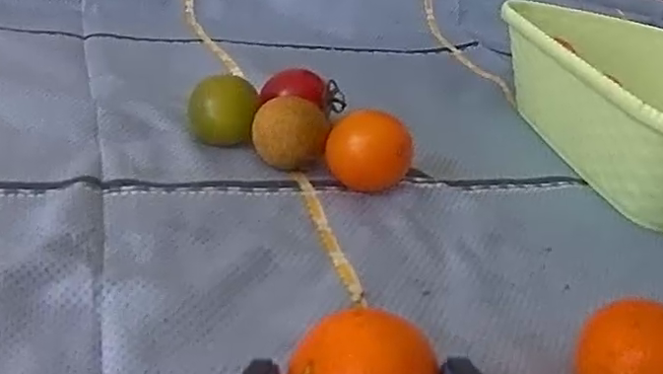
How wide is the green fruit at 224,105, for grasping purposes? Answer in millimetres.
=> 26 mm
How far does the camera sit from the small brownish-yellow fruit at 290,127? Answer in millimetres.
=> About 262 mm from the camera.
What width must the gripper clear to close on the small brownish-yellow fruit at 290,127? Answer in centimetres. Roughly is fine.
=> About 3 cm.
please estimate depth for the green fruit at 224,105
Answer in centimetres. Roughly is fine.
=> I'd estimate 27 cm.
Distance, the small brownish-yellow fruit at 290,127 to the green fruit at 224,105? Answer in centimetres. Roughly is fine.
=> About 3 cm apart.
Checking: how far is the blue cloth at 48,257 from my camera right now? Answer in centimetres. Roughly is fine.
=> The blue cloth at 48,257 sits about 20 cm away.
